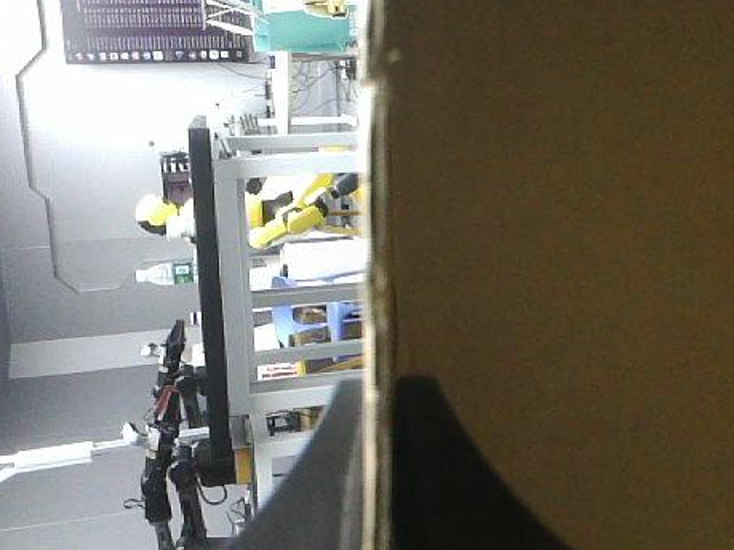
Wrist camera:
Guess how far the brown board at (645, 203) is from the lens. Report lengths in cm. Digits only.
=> 14.9
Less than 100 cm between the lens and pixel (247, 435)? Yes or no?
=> no
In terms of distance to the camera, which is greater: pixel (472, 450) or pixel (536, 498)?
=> pixel (536, 498)
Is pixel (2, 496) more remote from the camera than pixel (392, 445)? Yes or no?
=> yes
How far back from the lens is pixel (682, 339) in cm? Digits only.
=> 15.2
